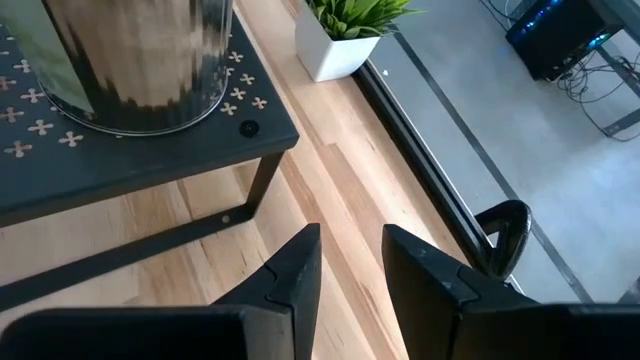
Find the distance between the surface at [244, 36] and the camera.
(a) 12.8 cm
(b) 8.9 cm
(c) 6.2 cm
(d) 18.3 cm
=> d
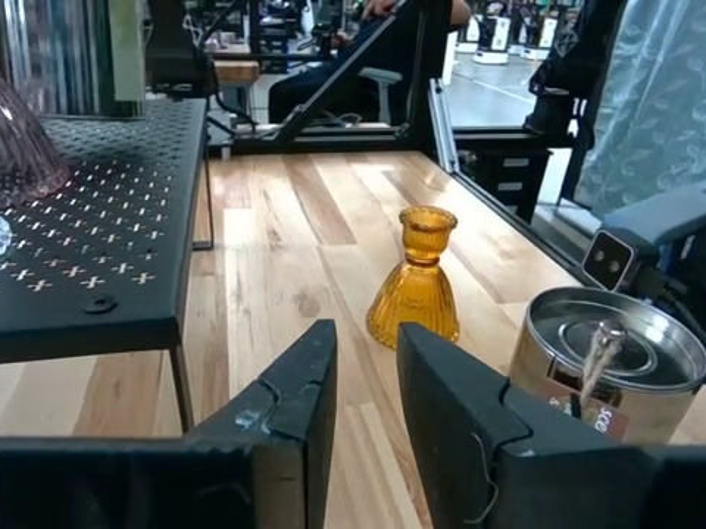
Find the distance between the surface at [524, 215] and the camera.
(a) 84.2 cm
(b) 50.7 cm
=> a
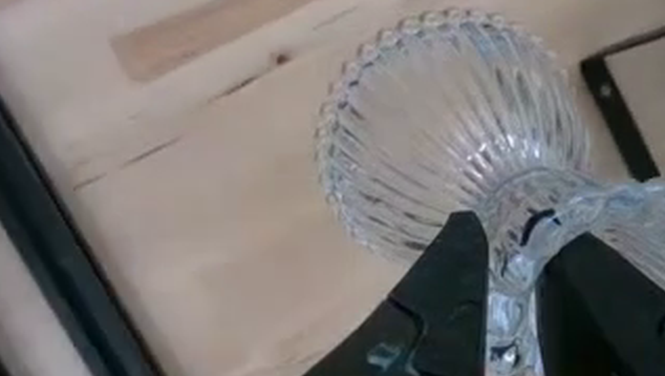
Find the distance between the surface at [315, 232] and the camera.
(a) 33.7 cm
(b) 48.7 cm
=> a
